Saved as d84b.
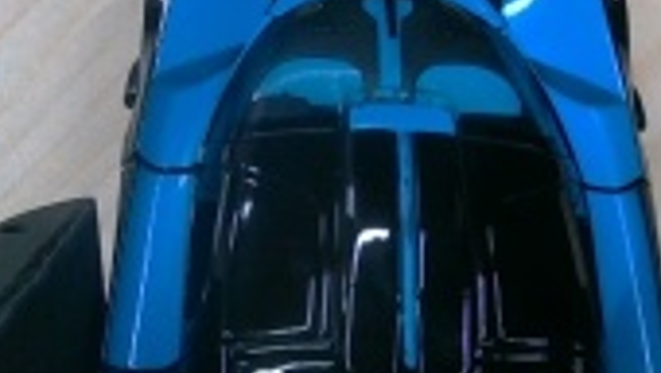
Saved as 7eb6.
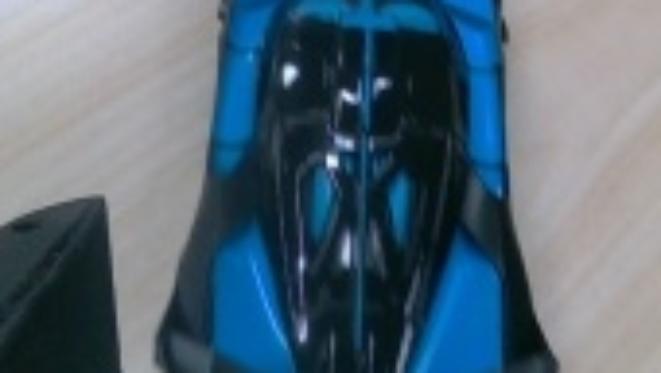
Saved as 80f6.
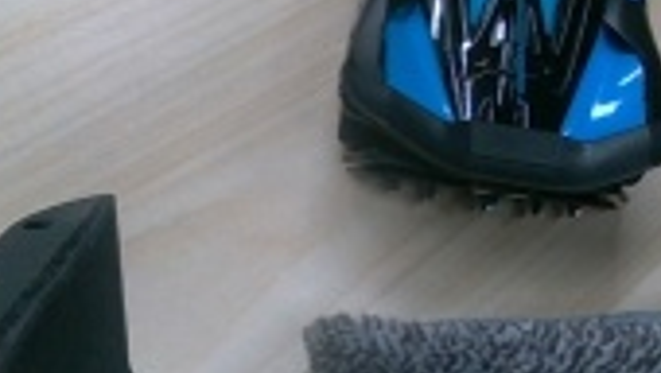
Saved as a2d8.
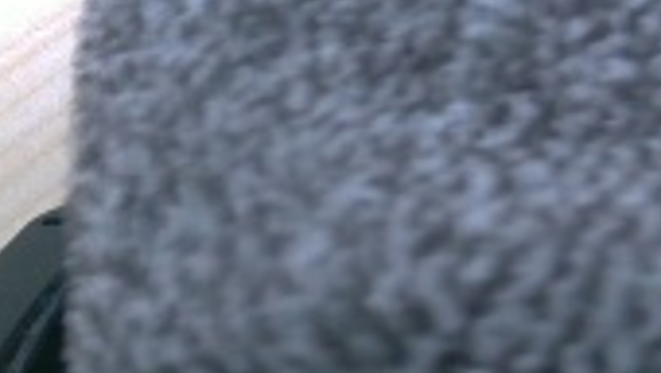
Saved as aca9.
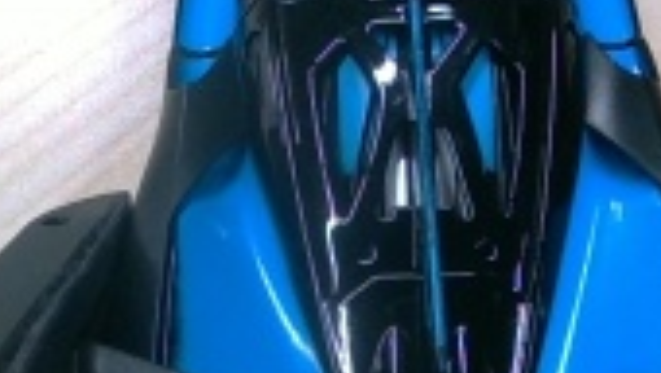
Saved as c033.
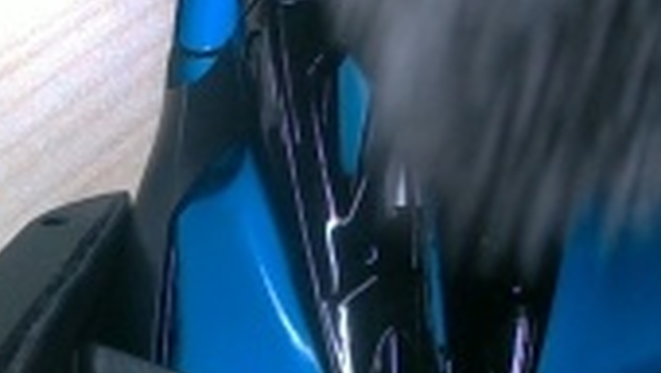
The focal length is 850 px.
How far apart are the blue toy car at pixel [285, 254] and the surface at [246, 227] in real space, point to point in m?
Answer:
0.005 m
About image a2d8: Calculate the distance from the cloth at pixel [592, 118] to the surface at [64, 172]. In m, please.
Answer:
0.092 m
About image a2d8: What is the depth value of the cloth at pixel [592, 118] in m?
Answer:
0.060 m
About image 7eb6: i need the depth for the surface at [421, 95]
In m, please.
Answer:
0.172 m
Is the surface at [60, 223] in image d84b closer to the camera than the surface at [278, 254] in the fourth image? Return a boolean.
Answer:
false
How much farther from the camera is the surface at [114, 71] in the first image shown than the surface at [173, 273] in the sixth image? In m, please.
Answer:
0.058 m
